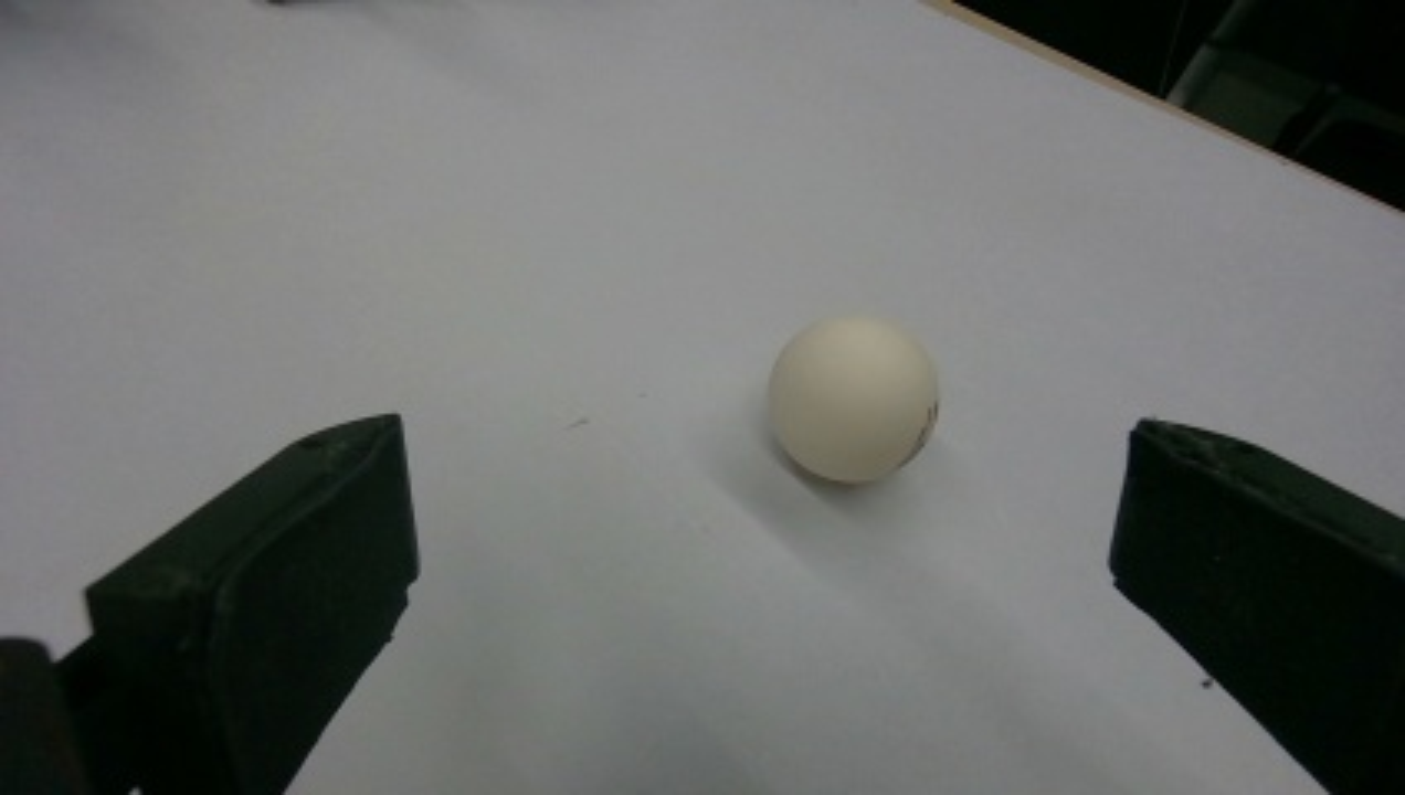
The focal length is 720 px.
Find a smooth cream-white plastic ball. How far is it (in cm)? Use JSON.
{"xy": [856, 372], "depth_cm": 15.5}
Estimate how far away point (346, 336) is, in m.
0.186
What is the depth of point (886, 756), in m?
0.137
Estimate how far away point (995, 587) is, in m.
0.166
